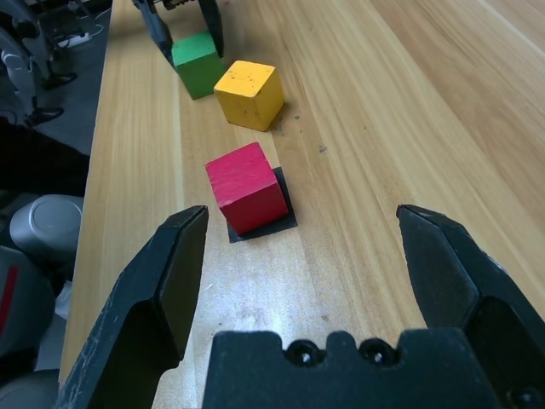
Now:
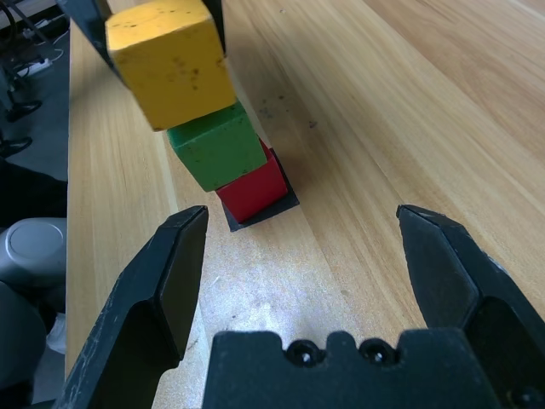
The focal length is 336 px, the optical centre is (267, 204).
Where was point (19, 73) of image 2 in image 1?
[59, 44]
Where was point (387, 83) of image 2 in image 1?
[401, 118]
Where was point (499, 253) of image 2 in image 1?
hidden
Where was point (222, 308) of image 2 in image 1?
[211, 314]
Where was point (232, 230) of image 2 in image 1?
[231, 241]
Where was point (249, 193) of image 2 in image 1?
[250, 211]
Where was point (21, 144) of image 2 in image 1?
[53, 113]
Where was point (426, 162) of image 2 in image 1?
[423, 203]
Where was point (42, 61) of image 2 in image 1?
[82, 35]
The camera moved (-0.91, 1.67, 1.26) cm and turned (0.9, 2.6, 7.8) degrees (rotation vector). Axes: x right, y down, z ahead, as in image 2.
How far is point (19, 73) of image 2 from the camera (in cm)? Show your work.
In image 1: (59, 44)
Lens distortion: small
With the camera's turn undone = (59, 44) rotated by (-0.9, -2.6, -7.8) degrees = (19, 77)
Disparity in y = 77 - 73 = 4 px, too small to triangulate
Depth by eye ~ 215.5 cm
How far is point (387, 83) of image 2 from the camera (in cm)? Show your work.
In image 1: (401, 118)
Lens distortion: small
With the camera's turn undone = (401, 118) rotated by (-0.9, -2.6, -7.8) degrees = (371, 109)
Disparity in y = 109 - 83 = 26 px
Pixels from centre = 109 - 204 = -95 px
Depth = (focal length * move down - pixels from centre * move ahead) / disparity = (336 * 1.67 - (-95) * 1.26) / 26 = (561.12 - (-119.7)) / 26 = 680.82 / 26 = 26.2 cm
